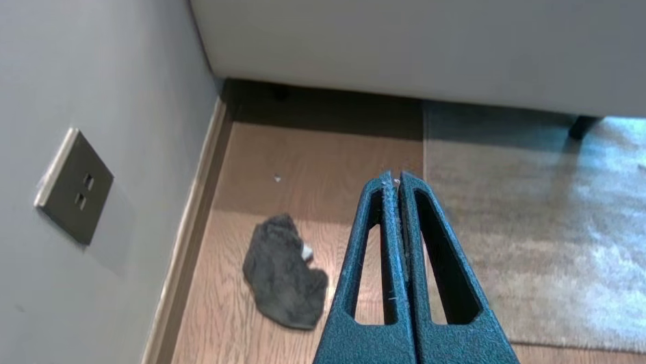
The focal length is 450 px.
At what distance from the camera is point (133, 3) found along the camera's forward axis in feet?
1.75

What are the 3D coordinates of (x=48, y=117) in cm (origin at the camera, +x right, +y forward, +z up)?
(-23.0, 40.0, 5.3)

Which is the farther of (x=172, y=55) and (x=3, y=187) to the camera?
(x=172, y=55)

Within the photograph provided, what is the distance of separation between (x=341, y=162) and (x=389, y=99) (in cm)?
19.8

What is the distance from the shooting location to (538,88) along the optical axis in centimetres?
74.6

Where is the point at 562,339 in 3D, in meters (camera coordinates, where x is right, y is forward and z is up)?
(0.406, 0.708, -0.266)

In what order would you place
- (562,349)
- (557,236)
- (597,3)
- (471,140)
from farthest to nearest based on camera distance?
(471,140)
(557,236)
(562,349)
(597,3)

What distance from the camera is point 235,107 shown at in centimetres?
95.1

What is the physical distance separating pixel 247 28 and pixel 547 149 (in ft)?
2.10

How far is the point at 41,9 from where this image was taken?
0.38m

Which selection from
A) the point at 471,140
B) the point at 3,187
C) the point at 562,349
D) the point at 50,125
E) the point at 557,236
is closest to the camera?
the point at 3,187

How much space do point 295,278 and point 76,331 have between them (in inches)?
13.06

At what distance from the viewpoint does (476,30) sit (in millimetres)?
665

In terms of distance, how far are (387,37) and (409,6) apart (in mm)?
63

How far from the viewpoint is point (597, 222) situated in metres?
0.82

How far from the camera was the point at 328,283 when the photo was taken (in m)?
0.76

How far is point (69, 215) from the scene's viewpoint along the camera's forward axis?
430mm

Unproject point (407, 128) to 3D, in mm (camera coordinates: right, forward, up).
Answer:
(180, 942, 111)

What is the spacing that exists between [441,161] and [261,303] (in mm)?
447

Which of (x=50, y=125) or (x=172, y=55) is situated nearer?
(x=50, y=125)

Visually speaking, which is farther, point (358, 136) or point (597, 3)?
point (358, 136)

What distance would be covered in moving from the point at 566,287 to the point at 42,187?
0.78m

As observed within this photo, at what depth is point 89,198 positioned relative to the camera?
461mm
